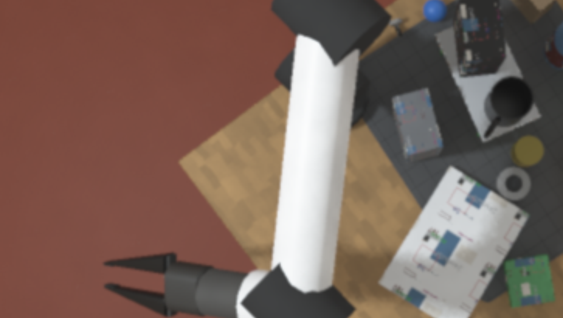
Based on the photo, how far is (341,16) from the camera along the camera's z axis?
1091 mm

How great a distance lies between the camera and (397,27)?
1599 millimetres

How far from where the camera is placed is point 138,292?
4.411 ft

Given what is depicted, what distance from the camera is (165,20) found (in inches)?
102.38

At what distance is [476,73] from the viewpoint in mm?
1472

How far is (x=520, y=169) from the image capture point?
1.55m

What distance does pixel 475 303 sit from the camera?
1.54 m

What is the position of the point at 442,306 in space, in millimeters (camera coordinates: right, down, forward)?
(282, 260, 1549)

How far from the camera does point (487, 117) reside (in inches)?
58.29

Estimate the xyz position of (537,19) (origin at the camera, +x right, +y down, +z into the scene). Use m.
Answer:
(0.464, -0.255, 1.577)

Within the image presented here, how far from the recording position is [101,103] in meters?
2.60

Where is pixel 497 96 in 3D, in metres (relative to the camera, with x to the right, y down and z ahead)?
(0.366, -0.106, 1.486)
